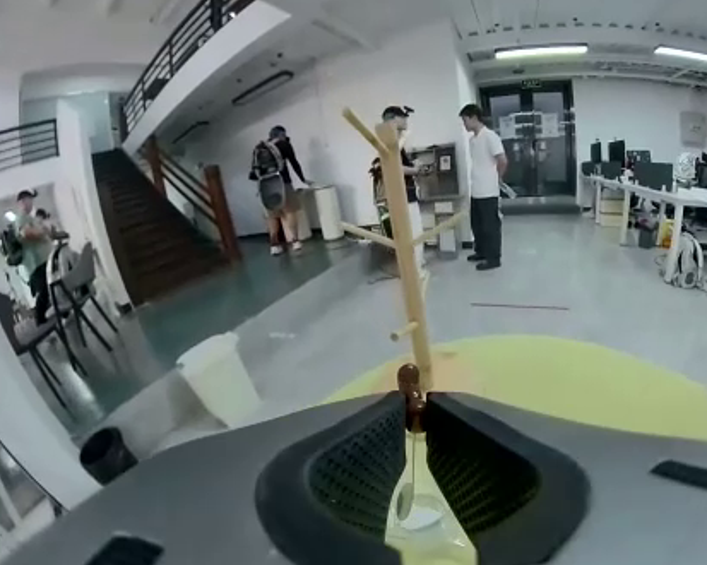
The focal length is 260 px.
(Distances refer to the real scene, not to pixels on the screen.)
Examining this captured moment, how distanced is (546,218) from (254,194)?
5254 millimetres

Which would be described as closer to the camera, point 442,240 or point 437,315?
point 437,315

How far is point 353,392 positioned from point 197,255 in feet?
12.17

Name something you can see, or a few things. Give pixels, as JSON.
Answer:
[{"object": "slim spoon", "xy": [415, 422]}]

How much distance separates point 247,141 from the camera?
4.13m

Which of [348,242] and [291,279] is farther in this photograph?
[348,242]

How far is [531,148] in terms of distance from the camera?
3.72 metres

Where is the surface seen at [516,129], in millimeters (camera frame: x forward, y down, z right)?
(3726, -2925, 2946)

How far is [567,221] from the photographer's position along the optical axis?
10.412 ft

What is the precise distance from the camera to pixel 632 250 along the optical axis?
6.007 feet

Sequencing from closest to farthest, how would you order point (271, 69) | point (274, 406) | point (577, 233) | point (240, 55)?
point (274, 406) → point (240, 55) → point (577, 233) → point (271, 69)

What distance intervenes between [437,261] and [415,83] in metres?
2.19

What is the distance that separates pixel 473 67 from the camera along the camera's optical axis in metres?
2.98

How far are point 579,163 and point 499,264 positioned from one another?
3.36 metres

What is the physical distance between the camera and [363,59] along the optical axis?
2668 millimetres

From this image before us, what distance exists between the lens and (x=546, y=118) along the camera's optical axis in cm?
333.8

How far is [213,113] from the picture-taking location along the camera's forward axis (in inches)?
163.22

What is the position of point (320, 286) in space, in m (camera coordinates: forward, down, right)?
(2.336, 0.039, -0.290)
